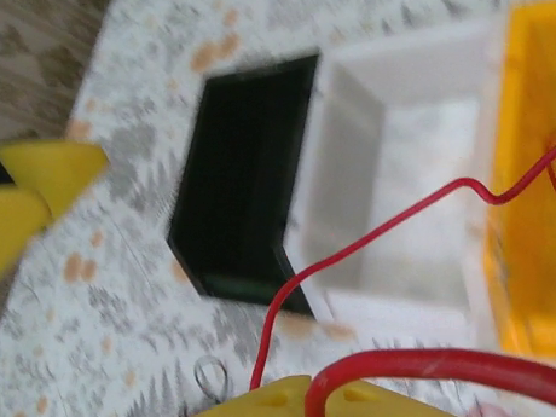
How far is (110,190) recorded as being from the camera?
596mm

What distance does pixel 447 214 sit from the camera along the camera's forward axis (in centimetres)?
31.0

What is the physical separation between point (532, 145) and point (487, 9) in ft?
0.48

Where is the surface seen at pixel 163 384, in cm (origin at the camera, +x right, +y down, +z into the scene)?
(-10.6, 16.4, 44.2)

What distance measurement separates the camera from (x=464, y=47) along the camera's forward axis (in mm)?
268

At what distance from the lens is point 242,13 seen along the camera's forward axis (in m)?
0.52

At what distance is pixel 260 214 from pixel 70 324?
306 millimetres

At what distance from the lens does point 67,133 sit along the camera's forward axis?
721 mm

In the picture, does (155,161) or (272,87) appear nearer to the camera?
(272,87)

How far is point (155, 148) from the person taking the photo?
1.835ft

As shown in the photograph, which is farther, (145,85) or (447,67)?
(145,85)

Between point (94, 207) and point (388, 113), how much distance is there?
16.01 inches

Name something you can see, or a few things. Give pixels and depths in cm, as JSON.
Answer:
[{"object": "orange bin", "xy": [521, 312], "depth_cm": 22.8}]

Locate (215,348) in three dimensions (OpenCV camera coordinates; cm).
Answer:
(-5.4, 12.2, 41.4)

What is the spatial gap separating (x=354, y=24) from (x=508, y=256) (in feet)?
0.90

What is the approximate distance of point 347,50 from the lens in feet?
1.01

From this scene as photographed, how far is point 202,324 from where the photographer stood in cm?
43.3

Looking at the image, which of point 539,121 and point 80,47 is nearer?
point 539,121
